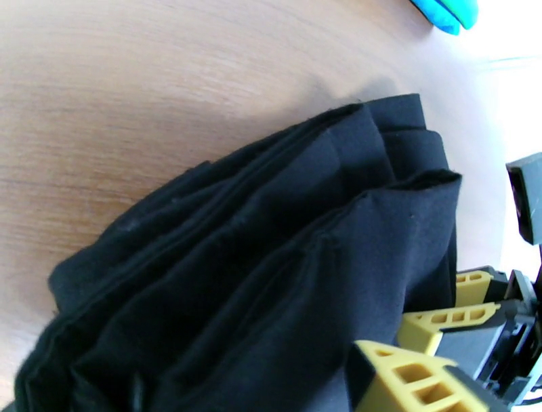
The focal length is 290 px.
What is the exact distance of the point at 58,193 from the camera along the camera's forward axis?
0.235 ft

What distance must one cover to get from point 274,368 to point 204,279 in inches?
1.40

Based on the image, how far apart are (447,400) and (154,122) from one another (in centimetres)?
11.8

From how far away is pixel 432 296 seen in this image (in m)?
0.12

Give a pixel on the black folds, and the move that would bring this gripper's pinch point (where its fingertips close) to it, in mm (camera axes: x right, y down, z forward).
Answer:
(271, 271), offset (1, -30, 0)

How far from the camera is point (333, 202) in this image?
0.11 metres

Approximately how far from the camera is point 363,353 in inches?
3.06

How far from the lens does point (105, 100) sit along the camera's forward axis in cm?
7.7

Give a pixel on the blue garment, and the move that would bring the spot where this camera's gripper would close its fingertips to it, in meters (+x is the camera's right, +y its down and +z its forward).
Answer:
[434, 11], offset (0.146, -0.220, 0.064)

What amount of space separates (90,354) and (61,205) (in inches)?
1.83

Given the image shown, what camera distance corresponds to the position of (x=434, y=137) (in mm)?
139

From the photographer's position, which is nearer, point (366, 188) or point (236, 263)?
point (236, 263)

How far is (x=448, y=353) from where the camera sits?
0.308 ft

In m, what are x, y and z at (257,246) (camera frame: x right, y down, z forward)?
(-0.001, 0.011, 0.095)

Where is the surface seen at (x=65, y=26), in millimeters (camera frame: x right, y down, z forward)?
(-70, -67, 64)

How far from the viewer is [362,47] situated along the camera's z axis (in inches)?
5.20

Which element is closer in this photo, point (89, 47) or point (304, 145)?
point (89, 47)

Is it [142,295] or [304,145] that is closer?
[142,295]
